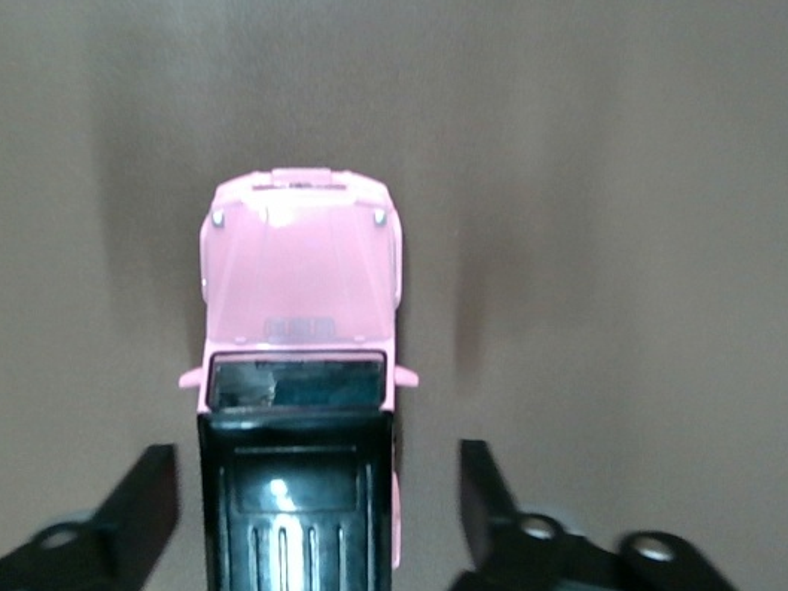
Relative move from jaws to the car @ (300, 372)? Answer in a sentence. That's 0.2 centimeters left, 3.7 centimeters up and 3.2 centimeters back.
